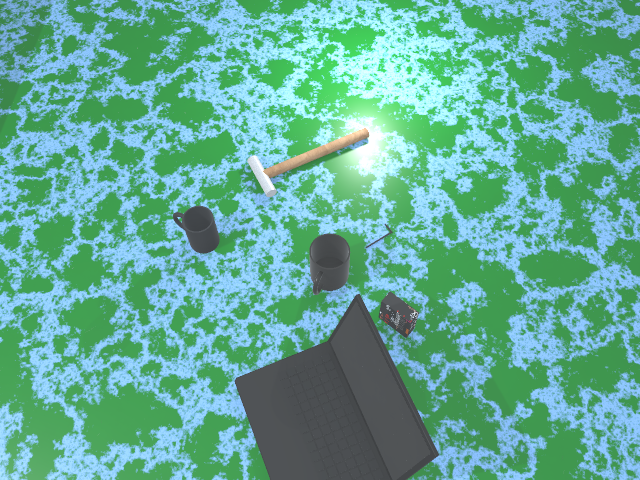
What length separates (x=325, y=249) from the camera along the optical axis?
1.41 meters

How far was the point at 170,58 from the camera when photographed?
5.728ft

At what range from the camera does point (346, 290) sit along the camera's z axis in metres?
1.41

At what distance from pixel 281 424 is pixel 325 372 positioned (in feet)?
0.44

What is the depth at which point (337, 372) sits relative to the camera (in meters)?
1.31

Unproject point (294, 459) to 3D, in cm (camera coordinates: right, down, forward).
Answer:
(-4.8, 41.5, 122.8)

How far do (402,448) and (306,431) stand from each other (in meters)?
0.20

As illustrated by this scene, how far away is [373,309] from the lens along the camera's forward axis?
138.8 centimetres

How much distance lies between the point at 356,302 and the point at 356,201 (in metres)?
0.38

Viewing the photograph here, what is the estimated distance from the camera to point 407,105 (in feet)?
5.45

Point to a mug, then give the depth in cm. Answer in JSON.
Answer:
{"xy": [199, 222], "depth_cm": 146.1}

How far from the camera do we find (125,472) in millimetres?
1230

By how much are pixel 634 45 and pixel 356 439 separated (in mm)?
1301

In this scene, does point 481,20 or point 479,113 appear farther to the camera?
point 481,20

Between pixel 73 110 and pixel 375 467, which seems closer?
pixel 375 467

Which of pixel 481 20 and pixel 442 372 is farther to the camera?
pixel 481 20

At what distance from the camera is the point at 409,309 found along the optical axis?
1.29 m

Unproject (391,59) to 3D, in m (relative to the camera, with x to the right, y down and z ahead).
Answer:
(0.191, -0.483, 1.738)

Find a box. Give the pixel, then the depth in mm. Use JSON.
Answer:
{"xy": [398, 314], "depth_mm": 1292}
